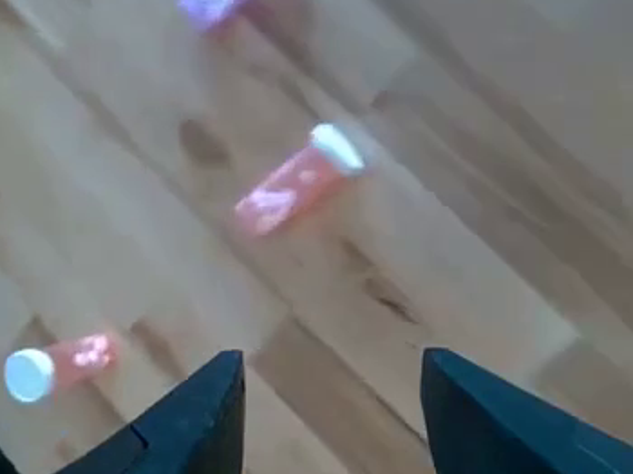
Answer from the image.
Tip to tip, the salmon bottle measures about seven centimetres.
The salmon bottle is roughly three centimetres across.
